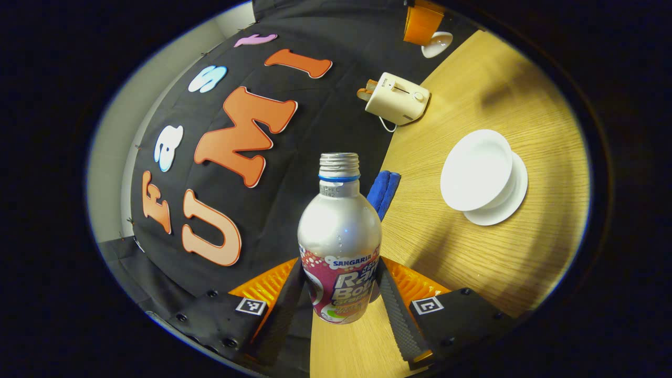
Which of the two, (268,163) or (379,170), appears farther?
(379,170)

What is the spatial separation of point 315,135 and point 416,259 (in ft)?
1.68

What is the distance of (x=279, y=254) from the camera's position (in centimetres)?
51.1

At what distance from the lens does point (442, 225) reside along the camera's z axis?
0.17 m

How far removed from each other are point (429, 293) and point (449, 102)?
0.37 metres

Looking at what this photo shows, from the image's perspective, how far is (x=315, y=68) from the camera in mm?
459

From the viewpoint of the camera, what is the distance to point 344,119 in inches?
21.52

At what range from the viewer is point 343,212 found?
0.10 meters

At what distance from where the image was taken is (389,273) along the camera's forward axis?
10.7 cm

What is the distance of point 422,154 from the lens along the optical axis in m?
0.31

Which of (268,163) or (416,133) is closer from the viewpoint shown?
(416,133)

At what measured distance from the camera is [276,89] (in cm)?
48.6

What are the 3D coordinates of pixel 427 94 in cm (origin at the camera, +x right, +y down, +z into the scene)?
(24.0, -29.2, 32.6)

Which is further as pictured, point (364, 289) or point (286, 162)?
point (286, 162)

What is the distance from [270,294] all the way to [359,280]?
6.2cm

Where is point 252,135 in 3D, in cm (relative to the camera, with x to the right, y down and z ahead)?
(-28.0, -21.0, 48.0)

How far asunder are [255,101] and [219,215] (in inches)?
18.60
